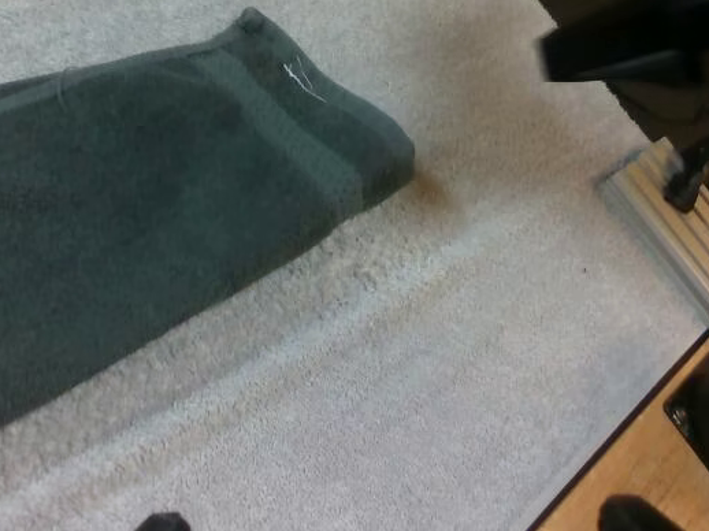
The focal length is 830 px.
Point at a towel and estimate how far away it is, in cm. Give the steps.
Position in the image: (112, 201)
Opposite edges: (44, 76), (185, 320)
Span in the image = √((185 − 44)² + (320 − 76)²) = 282 px
Real span ≈ 13.8 cm
Depth = focal length × real span ÷ span in the image = 830 × 13.8 ÷ 282 = 40.6 cm
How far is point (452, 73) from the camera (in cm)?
56.6
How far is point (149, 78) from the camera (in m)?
0.434
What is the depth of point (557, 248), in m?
0.542
